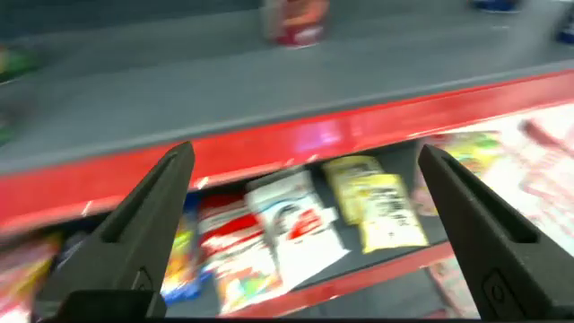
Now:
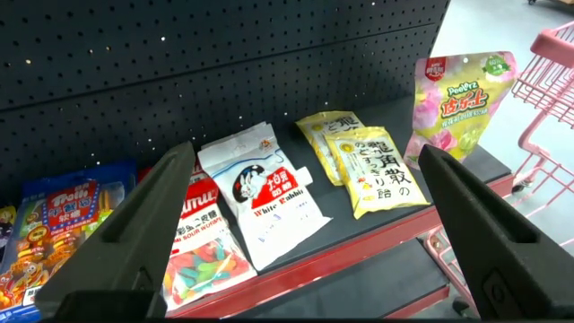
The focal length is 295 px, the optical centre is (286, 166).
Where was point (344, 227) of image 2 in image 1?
[360, 258]
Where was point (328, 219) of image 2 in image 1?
[347, 251]
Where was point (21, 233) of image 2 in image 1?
hidden
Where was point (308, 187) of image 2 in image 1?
[333, 222]
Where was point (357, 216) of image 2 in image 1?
[367, 252]
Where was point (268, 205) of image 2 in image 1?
[300, 238]
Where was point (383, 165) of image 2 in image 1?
[391, 210]
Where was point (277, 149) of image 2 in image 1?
[307, 192]
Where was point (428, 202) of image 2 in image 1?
[427, 243]
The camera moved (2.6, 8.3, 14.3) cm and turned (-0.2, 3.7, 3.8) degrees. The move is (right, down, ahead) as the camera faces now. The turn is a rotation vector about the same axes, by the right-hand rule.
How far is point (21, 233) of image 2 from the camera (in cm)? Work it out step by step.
Match in image 1: hidden, so can't triangulate
Estimated depth: about 42.1 cm
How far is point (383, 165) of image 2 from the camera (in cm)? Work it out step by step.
Match in image 1: (391, 210)
Lens distortion: small
With the camera's turn undone = (391, 210) rotated by (0.2, -3.7, -3.8) degrees = (373, 202)
Shift in y = 202 - 165 = 37 px
Pixels from centre = 202 - 166 = 36 px
Depth = (focal length * move down - pixels from centre * move ahead) / shift = (295 * 8.3 - 36 * 14.3) / 37 = (2448.5 - 514.8) / 37 = 1933.7 / 37 = 52.3 cm
